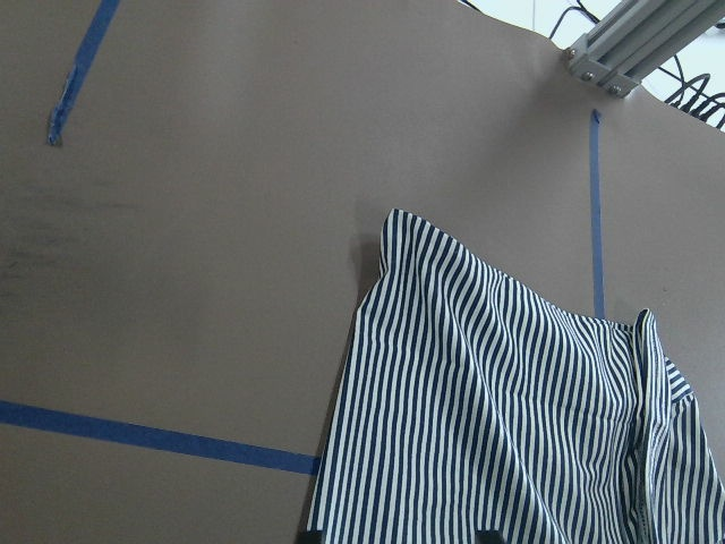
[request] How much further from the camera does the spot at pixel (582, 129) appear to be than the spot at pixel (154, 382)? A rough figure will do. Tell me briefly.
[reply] Looks like 19 centimeters.
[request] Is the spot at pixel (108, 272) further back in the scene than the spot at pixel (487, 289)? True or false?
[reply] False.
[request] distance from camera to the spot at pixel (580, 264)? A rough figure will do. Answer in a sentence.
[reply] The depth is 42 centimeters.
